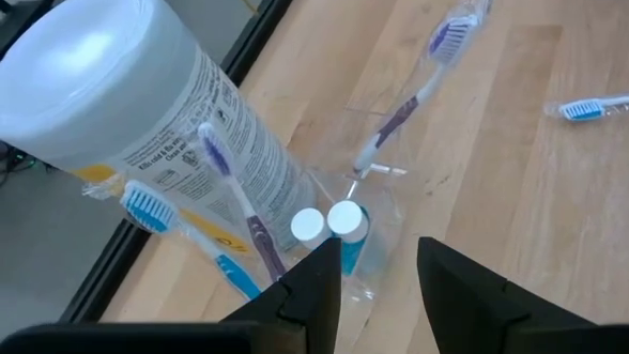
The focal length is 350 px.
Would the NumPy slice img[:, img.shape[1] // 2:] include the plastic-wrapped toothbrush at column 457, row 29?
yes
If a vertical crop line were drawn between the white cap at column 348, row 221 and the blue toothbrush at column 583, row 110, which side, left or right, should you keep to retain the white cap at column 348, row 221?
left
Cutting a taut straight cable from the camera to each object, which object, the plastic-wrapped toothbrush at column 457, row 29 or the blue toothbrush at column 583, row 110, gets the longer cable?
the blue toothbrush
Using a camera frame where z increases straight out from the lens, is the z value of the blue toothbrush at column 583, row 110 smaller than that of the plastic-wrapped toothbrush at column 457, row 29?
no
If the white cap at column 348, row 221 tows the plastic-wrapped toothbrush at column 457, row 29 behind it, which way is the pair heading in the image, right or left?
left
